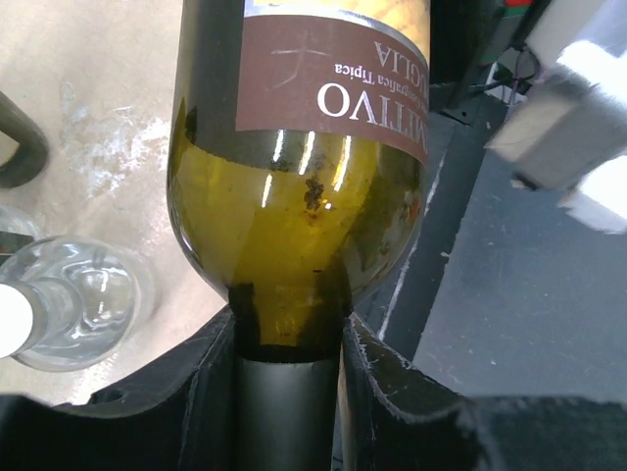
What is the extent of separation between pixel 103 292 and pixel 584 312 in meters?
0.564

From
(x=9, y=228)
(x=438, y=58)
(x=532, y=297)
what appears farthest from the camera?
(x=532, y=297)

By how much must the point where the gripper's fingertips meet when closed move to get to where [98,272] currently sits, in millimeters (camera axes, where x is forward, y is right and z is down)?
(129, -134, -1)

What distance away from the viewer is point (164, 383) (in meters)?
0.079

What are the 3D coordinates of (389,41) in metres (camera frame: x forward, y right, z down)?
(0.098, 0.018, -0.045)

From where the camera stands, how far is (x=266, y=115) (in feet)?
0.296

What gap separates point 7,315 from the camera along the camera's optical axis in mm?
178

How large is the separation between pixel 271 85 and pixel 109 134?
1.269 feet

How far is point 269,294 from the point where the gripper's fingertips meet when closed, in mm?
47

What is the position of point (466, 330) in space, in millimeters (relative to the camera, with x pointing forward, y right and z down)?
(496, 182, 112)

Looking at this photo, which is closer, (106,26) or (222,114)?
(222,114)

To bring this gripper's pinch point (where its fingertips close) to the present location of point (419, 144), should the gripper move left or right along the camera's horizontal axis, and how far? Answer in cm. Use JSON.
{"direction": "right", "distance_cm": 3.6}

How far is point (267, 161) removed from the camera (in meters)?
0.091

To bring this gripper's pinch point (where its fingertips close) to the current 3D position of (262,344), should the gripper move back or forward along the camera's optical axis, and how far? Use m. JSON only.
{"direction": "back", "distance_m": 0.040}

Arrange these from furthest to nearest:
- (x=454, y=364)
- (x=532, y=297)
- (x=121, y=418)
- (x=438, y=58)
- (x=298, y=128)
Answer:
(x=532, y=297) → (x=454, y=364) → (x=438, y=58) → (x=298, y=128) → (x=121, y=418)

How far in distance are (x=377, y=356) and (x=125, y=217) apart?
0.382m

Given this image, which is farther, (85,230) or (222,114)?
(85,230)

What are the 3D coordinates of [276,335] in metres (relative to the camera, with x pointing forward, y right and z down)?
(0.107, -0.009, 0.025)

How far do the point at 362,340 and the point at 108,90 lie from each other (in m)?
0.421

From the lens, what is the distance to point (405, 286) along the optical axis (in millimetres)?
479

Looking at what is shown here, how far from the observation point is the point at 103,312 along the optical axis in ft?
0.879

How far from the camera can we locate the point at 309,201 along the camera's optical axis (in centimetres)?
9.3

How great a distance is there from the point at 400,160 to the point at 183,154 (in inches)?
2.04

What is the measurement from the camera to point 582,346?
1.767 ft

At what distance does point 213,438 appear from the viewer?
0.310 ft

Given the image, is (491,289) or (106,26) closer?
(106,26)

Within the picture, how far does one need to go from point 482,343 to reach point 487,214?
0.512 ft
